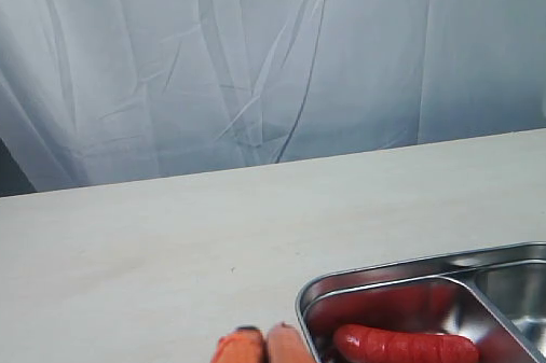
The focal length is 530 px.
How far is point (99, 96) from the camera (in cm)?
69.4
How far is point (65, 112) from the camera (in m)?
0.70
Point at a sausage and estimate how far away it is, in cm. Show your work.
Location: (412, 354)
Opposite edges: (335, 345), (477, 360)
Size in pixels = sqrt((477 - 335)^2 + (360 - 345)^2) = 143 px
Real size ≈ 9.3 cm
Distance from the camera = focal length * real size / size in pixels = 530 * 9.3 / 143 = 34.5 cm
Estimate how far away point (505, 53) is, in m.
0.77
